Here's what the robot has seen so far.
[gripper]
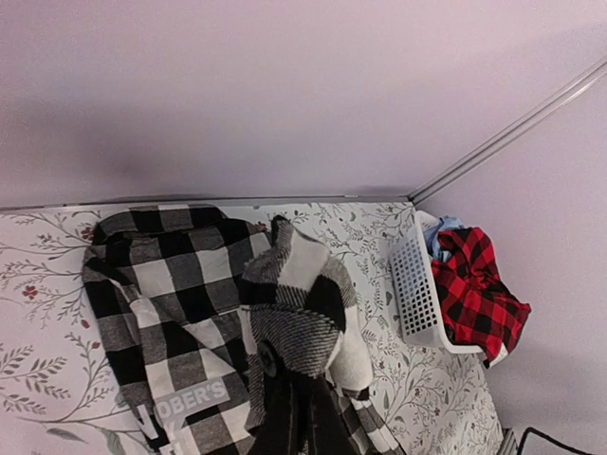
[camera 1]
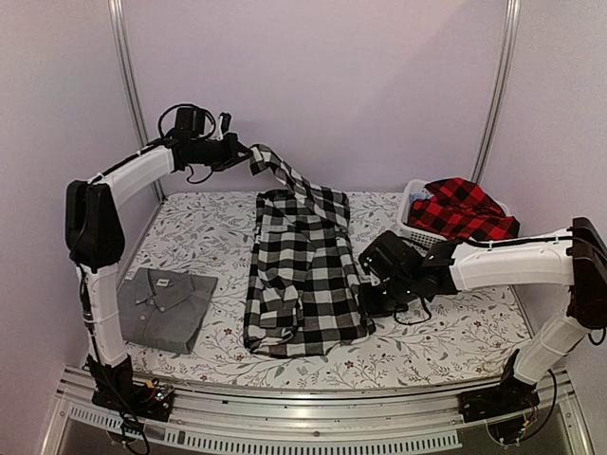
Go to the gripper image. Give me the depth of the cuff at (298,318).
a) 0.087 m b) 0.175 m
a) 0.087 m
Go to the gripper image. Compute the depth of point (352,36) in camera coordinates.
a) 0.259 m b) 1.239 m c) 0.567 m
a) 0.259 m
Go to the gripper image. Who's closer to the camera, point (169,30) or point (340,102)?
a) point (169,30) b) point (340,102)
a) point (169,30)
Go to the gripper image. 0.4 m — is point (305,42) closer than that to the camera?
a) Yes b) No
a) Yes
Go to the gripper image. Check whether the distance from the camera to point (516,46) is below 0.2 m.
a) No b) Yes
a) No
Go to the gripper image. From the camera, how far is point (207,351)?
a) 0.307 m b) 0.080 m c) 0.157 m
a) 0.307 m
